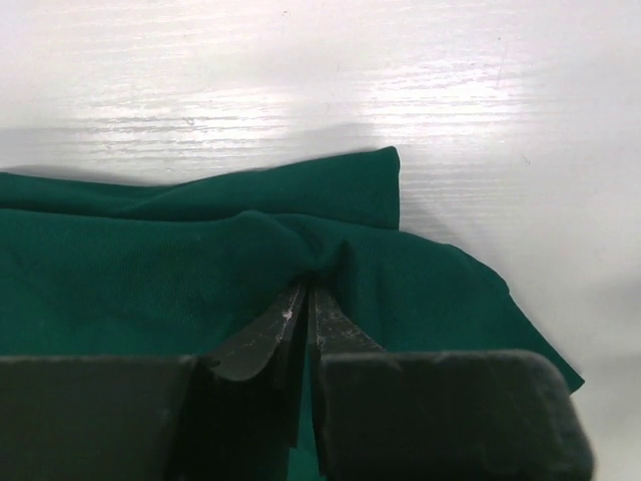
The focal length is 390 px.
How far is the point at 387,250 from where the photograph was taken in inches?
6.88

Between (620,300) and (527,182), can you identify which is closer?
(527,182)

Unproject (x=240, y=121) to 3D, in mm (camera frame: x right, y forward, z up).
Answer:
(-40, 189, 60)

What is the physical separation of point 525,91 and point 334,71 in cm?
9.2

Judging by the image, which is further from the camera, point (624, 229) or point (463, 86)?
point (624, 229)

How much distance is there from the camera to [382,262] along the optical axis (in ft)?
0.570

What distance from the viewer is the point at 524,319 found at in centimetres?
20.4

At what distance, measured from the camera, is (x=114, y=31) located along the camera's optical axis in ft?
0.577

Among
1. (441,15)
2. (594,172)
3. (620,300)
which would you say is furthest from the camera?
(620,300)

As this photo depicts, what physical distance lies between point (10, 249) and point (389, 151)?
182 mm

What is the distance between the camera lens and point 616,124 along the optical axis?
191 millimetres

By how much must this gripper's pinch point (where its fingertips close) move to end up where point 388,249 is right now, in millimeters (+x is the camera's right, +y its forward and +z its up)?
(35, 26, 15)

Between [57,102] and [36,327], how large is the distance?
0.359 feet

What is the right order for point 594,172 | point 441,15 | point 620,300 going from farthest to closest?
1. point 620,300
2. point 594,172
3. point 441,15

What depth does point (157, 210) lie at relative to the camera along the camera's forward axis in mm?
185

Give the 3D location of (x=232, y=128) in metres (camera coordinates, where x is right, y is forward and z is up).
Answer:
(-0.044, 0.190, 0.057)

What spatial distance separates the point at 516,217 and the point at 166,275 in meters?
0.176

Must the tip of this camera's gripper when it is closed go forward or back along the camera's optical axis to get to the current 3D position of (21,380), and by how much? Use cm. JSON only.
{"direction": "back", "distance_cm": 11.6}

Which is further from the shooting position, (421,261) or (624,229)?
(624,229)

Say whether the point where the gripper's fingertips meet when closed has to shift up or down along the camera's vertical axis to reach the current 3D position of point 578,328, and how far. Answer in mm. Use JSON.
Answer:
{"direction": "down", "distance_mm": 31}

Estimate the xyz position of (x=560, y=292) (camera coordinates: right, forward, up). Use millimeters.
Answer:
(132, 217, -26)

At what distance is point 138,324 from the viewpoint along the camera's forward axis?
18.4cm

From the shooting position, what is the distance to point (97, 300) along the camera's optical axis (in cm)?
18.2

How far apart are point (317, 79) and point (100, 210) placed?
0.121m

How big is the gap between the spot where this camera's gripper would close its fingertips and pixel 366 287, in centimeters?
3.0

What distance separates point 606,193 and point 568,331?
80 millimetres

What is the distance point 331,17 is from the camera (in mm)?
176
